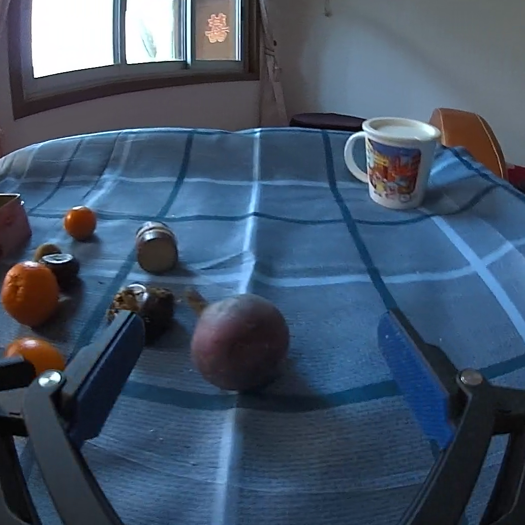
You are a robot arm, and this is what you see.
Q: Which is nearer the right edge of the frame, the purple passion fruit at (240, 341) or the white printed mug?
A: the white printed mug
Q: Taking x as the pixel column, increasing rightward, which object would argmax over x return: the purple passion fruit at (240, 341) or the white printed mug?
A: the white printed mug
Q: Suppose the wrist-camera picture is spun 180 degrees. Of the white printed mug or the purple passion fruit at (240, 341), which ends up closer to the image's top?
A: the purple passion fruit
